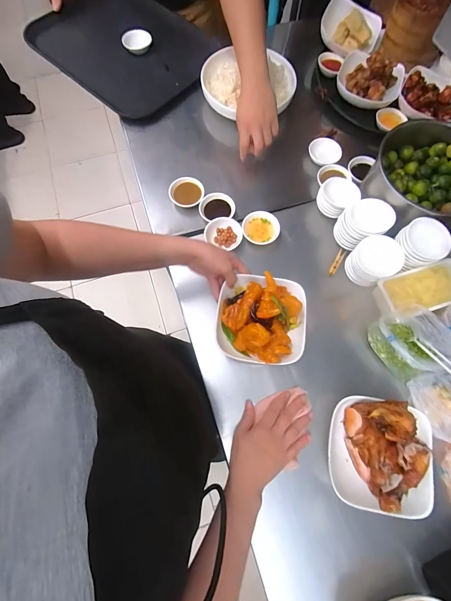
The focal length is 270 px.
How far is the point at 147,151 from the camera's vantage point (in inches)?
24.94

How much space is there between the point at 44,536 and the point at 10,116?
7.736ft

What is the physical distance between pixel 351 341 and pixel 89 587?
0.536 metres

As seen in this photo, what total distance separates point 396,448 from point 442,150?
53.0cm

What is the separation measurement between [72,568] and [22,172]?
218.5 centimetres

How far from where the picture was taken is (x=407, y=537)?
1.483 feet

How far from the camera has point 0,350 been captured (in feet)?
0.488

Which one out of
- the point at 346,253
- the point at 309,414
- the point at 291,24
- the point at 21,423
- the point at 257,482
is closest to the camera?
the point at 21,423

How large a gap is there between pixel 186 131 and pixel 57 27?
0.458m

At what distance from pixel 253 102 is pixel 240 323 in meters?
0.449

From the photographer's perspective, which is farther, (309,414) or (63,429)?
(309,414)

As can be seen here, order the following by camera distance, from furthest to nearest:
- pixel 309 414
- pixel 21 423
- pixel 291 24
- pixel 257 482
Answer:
pixel 291 24 → pixel 309 414 → pixel 257 482 → pixel 21 423

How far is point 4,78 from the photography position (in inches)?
58.19

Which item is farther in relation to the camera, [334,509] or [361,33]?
[361,33]

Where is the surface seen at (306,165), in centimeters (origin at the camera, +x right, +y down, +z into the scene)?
(18.9, -31.4, 63.9)

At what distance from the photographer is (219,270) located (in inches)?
17.19

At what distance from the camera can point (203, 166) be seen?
66.1 centimetres

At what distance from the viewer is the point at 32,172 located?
5.610ft

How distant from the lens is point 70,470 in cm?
15.1

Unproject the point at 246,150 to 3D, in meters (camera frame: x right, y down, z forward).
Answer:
(0.046, -0.326, 0.596)

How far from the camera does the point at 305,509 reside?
23.71 inches

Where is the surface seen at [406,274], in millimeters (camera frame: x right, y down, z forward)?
(305, -43, 461)

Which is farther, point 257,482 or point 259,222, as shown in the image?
point 259,222
